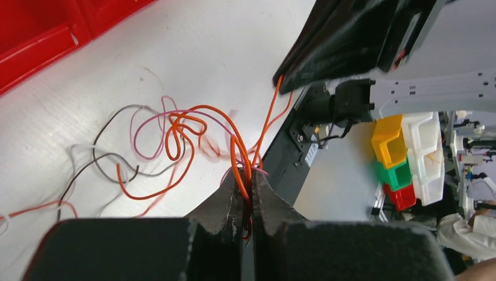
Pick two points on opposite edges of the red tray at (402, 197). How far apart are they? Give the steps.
Real size ≈ 10.2 cm
Opposite edges: (389, 197), (415, 197)
Apparent size = 415 - 389 = 26 px
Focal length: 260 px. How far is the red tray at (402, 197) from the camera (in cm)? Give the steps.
Distance = focal length · real size / apparent size = 260 · 10.2 / 26 = 102.0 cm
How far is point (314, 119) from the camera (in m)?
0.55
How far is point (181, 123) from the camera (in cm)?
35.4
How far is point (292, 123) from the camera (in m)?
0.53
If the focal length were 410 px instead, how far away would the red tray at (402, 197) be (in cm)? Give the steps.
Distance = focal length · real size / apparent size = 410 · 10.2 / 26 = 160.8 cm
